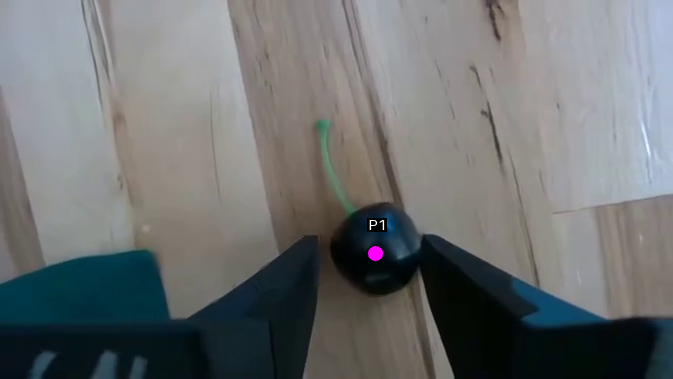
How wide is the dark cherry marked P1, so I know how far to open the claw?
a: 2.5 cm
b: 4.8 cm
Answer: a
